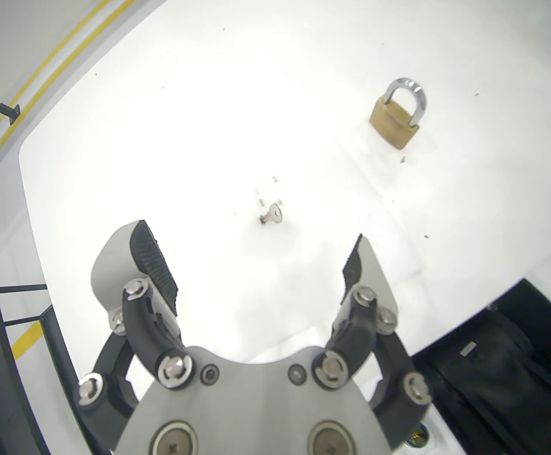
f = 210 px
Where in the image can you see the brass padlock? (398, 118)
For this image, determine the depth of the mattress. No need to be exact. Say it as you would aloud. Not in view.
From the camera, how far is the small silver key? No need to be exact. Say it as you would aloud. Twenty-one centimetres.
